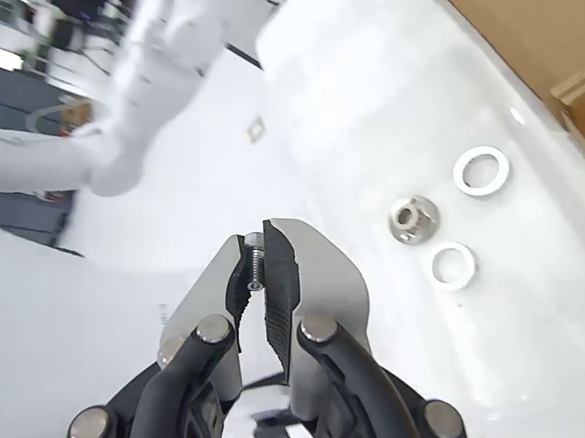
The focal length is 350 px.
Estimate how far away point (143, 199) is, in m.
3.154
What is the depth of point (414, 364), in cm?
36.7
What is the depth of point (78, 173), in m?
0.552
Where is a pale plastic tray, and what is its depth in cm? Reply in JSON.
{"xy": [562, 380], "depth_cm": 26.9}
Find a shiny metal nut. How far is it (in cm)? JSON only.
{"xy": [413, 218], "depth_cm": 37.1}
